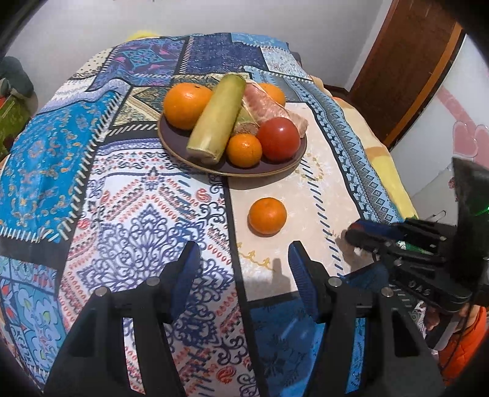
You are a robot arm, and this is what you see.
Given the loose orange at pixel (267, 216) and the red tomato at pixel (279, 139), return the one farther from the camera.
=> red tomato
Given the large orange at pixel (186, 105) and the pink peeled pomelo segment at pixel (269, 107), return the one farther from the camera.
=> pink peeled pomelo segment
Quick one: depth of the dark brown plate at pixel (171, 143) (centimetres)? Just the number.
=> 18.8
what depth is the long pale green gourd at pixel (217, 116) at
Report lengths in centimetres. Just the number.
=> 16.5
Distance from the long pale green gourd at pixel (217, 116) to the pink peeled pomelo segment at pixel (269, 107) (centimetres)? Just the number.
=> 8.5
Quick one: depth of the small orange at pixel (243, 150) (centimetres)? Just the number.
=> 18.2
